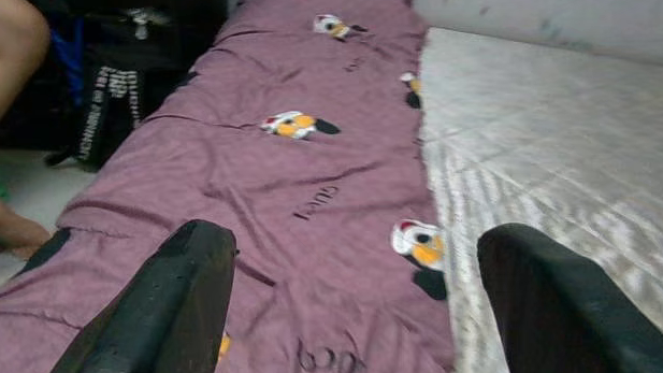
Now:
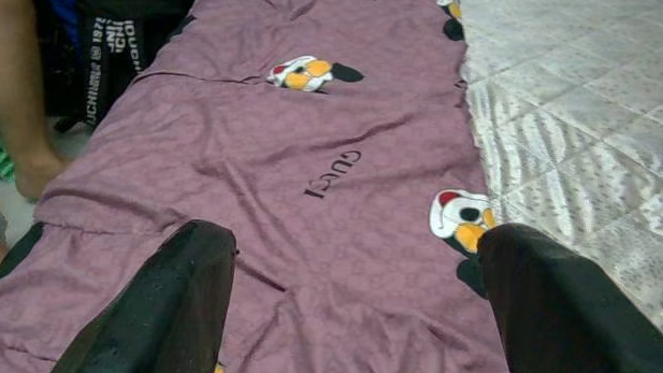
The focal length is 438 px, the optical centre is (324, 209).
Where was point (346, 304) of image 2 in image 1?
[328, 292]
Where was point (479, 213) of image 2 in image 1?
[431, 238]
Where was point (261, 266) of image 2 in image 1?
[258, 267]
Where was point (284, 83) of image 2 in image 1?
[275, 131]
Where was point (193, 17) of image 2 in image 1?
[197, 73]
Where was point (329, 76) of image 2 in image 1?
[312, 128]
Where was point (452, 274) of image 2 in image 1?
[409, 280]
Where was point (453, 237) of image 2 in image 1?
[411, 254]
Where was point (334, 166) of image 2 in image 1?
[317, 196]
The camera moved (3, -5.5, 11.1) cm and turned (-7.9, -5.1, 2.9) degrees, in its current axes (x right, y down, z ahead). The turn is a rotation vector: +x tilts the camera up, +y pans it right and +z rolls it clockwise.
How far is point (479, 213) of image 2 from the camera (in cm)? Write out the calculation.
Match in image 1: (431, 238)
Lens distortion: small
Corrected for the turn = (431, 238) rotated by (7.9, 5.1, -2.9) degrees = (473, 171)
Disparity in y = 171 - 213 = -42 px
Pixels from centre = 171 - 209 = -38 px
Depth = (focal length * move down - pixels from centre * move ahead) / disparity = (438 * (-5.5) - (-38) * 11.1) / (-42) = (-2409 - (-421.8)) / (-42) = -1987.2 / (-42) = 47.3 cm
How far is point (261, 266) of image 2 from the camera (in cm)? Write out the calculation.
Match in image 1: (258, 267)
Lens distortion: small
Corrected for the turn = (258, 267) rotated by (7.9, 5.1, -2.9) degrees = (299, 208)
Disparity in y = 208 - 266 = -58 px
Pixels from centre = 208 - 209 = -1 px
Depth = (focal length * move down - pixels from centre * move ahead) / disparity = (438 * (-5.5) - (-1) * 11.1) / (-58) = (-2409 - (-11.1)) / (-58) = -2397.9 / (-58) = 41.3 cm
